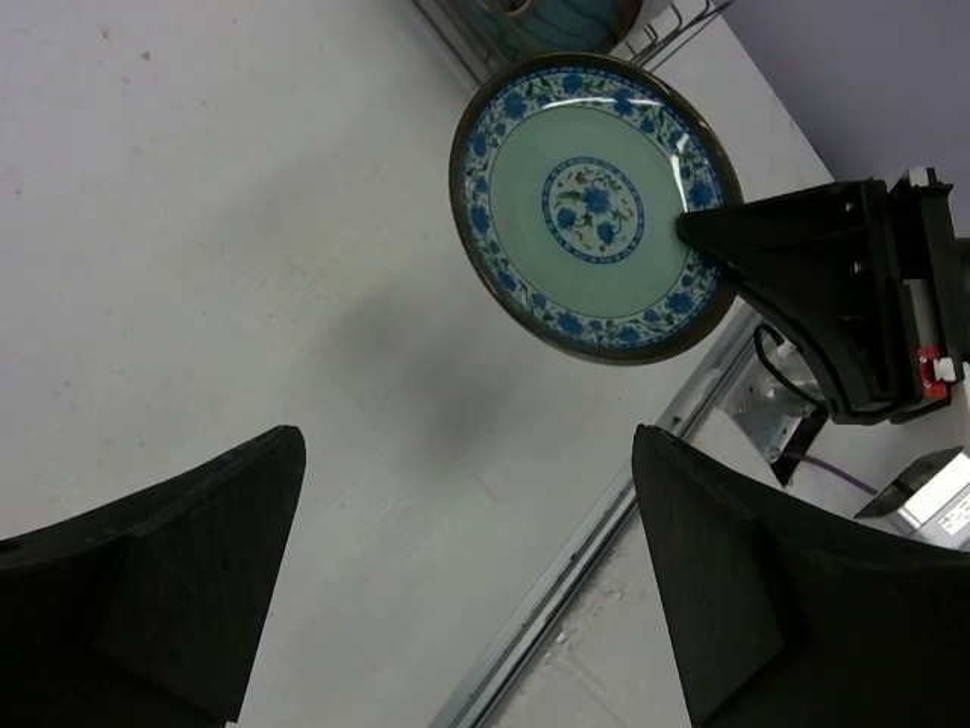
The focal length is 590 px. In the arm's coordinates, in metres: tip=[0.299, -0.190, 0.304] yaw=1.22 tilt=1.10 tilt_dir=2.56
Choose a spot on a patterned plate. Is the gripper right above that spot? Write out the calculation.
Patterned plate: pixel (591, 205)
Going straight down, the gripper lands at: (310, 460)
Gap right in the image: about 0.098 m
Gap up in the image: about 0.116 m
Image right, in the arm's axes = (cos(yaw), sin(yaw)) = (cos(1.22), sin(1.22)) = (0.344, 0.939)
Image up, in the arm's axes = (-sin(yaw), cos(yaw)) = (-0.939, 0.344)
Move = gap right * image right + gap up * image up = 0.098 * (0.344, 0.939) + 0.116 * (-0.939, 0.344) = (-0.075, 0.132) m
New position = tip + move = (0.299, -0.190) + (-0.075, 0.132) = (0.224, -0.058) m
Length of the move = sqrt((-0.075)^2 + 0.132^2) = 0.152 m
Lined up (within 0.02 m)? 0.152 >= 0.02, so no
